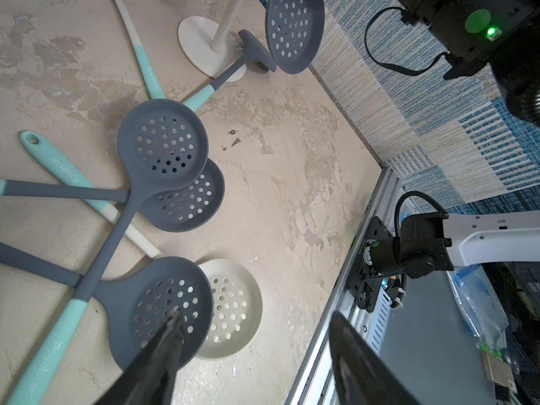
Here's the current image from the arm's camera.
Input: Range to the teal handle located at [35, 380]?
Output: 192 millimetres
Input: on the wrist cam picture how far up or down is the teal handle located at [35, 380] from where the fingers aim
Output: Down 130 millimetres
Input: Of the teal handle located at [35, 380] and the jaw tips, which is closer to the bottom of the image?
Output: The teal handle located at [35, 380]
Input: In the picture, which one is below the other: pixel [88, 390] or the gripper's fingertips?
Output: Pixel [88, 390]
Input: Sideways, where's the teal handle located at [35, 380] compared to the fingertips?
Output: Left 180 millimetres
